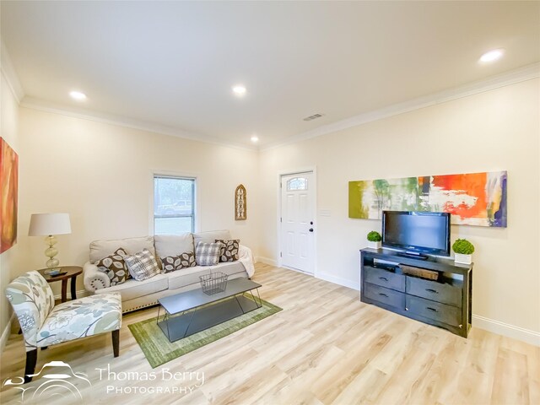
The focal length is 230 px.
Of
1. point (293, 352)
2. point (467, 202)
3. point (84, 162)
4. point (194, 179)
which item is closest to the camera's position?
point (293, 352)

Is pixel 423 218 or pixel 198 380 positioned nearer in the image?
pixel 198 380

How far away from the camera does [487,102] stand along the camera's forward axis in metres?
2.64

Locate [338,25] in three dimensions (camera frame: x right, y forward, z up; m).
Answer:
(0.54, 1.83, 1.39)

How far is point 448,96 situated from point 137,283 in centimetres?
461

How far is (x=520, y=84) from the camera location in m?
2.45

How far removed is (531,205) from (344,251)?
7.40ft

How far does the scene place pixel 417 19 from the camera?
1.77 metres

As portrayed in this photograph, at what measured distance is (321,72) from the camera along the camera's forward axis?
2482 millimetres

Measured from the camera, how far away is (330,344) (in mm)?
2352

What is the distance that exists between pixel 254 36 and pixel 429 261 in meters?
2.98

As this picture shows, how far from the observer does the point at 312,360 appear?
2.13 metres

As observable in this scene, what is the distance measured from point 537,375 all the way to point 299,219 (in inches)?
136

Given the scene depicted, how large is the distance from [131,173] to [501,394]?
488 cm

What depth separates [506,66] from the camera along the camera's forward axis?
2375 mm

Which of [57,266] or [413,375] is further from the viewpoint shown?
[57,266]

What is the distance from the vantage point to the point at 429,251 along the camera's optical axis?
2834mm

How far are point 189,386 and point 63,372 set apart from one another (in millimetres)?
1111

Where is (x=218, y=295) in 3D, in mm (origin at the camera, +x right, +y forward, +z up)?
(-612, 2746, -1100)

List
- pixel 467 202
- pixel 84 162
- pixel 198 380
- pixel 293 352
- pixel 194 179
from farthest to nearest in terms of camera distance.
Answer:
pixel 194 179 > pixel 84 162 > pixel 467 202 > pixel 293 352 > pixel 198 380

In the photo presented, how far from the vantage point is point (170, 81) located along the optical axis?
8.60 feet

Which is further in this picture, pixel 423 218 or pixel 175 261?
pixel 175 261

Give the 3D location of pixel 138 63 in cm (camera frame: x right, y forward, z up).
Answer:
(-129, 229, 137)
